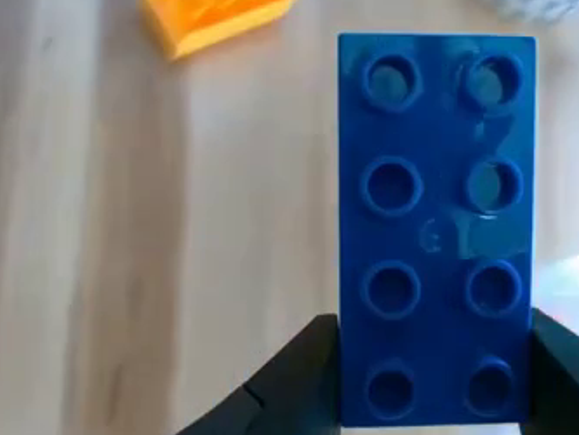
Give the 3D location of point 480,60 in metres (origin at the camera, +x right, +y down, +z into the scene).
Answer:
(0.030, -0.025, 0.086)

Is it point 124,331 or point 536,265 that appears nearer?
point 124,331

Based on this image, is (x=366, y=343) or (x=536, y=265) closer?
(x=366, y=343)

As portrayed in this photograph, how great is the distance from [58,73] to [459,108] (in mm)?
230

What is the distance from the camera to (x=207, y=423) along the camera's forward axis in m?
0.067

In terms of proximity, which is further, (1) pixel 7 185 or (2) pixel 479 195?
(1) pixel 7 185

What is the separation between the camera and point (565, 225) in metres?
0.374

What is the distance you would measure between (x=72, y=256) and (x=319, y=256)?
0.118 meters

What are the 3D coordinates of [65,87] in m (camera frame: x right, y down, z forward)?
(-0.100, -0.058, 0.273)

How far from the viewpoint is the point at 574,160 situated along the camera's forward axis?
38.8 centimetres

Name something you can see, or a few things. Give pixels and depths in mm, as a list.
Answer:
- blue block (435, 223): 89 mm

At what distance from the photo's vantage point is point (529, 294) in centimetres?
8.7

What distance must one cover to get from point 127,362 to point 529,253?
214 mm

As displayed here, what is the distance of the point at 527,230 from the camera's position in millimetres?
87

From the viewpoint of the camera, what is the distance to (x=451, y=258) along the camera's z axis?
0.291 ft

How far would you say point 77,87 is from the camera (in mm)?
274

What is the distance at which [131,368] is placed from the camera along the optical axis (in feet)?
0.858

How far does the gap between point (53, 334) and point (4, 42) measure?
0.423ft
